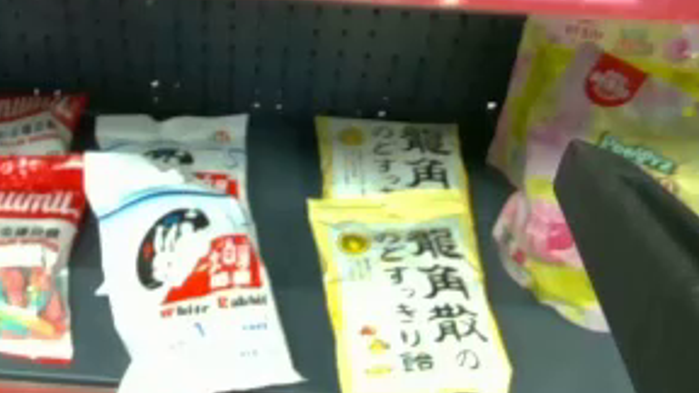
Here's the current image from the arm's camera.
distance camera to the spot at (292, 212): 69.5 centimetres
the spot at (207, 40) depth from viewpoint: 69.3 centimetres
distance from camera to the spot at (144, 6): 66.3 centimetres
